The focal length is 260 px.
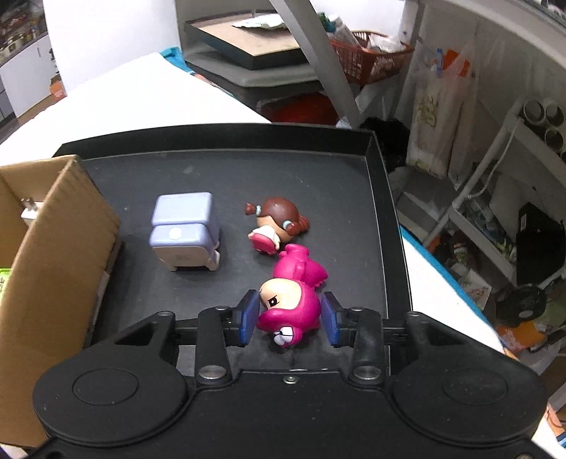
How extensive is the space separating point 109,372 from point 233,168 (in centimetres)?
23.1

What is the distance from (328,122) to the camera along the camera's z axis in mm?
692

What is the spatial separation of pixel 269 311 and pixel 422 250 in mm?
159

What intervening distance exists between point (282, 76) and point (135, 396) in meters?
0.554

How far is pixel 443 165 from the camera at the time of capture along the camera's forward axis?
458 millimetres

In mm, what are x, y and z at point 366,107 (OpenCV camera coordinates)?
(181, -299, 562)

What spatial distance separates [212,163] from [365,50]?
432 mm

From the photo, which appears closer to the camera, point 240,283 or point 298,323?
point 298,323

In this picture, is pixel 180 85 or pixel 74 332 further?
pixel 180 85

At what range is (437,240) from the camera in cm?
66.9

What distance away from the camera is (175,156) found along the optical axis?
0.265m

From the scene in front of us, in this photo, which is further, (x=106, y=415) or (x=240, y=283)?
(x=240, y=283)

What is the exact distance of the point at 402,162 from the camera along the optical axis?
1.926ft

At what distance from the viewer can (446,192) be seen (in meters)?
0.673

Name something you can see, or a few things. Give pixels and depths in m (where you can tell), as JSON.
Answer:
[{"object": "lilac block", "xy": [184, 230], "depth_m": 0.166}, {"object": "black tray", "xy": [386, 197], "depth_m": 0.210}, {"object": "cardboard box", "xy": [59, 225]}, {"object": "brown-haired doll", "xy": [279, 222], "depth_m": 0.191}]

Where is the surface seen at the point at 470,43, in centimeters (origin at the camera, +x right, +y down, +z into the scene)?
(31.9, -33.6, 29.1)

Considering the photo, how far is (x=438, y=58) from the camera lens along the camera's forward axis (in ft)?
1.190

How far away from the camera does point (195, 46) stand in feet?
1.987
